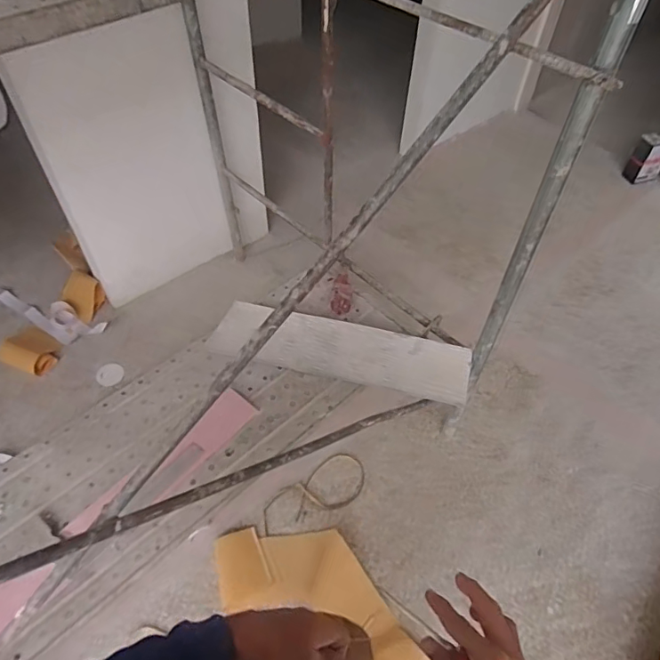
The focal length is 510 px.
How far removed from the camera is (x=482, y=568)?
5.102 feet

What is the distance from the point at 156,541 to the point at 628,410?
167.3 centimetres

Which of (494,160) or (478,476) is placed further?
(494,160)

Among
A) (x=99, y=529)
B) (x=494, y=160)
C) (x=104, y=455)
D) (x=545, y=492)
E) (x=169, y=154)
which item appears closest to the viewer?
(x=99, y=529)

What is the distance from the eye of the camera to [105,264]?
2085 millimetres

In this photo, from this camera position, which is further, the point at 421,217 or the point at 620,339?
the point at 421,217

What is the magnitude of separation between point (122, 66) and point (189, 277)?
92.9 cm

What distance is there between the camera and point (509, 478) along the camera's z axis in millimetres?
1745

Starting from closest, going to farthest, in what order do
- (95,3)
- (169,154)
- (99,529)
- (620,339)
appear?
(99,529), (95,3), (169,154), (620,339)

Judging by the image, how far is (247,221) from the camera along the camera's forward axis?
2.292 metres

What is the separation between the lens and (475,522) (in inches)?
65.05

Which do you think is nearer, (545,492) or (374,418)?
(374,418)

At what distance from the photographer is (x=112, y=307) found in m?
2.201

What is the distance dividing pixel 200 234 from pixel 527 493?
163.7cm

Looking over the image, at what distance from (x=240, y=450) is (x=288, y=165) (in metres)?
1.633

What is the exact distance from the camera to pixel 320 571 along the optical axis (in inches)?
59.55

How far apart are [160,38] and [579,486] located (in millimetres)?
1963

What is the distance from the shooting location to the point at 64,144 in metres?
1.672

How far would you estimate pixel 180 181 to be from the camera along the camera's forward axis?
199.0cm

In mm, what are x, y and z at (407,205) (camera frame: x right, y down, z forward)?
(399, -636, 2596)

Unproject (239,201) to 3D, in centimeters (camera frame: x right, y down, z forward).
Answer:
(-39.1, -55.6, 219.2)

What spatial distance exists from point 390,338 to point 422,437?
0.559 m

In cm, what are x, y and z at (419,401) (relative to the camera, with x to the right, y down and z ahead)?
(24.8, 19.9, 140.7)
